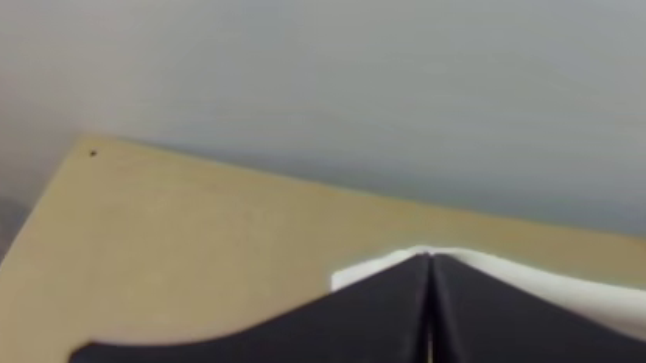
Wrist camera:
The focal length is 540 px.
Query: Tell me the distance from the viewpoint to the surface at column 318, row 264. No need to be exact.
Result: That's 45 cm.
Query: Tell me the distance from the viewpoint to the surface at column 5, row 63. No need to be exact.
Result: That's 49 cm.
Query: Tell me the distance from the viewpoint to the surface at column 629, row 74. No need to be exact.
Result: That's 42 cm.
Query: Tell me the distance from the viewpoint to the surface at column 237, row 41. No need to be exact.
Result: That's 45 cm.
